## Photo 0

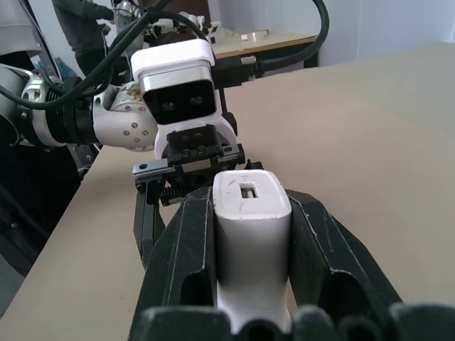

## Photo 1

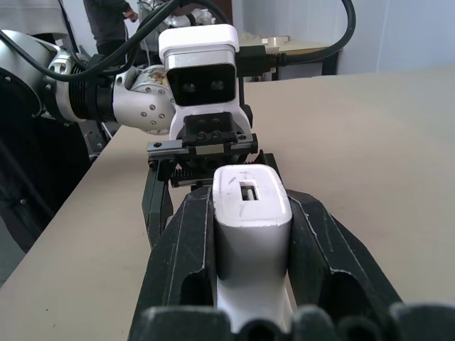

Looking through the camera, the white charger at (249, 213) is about 8 cm away.
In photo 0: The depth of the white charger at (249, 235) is 7 cm.
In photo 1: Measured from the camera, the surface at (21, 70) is 26 cm away.
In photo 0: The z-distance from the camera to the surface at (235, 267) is 8 cm.
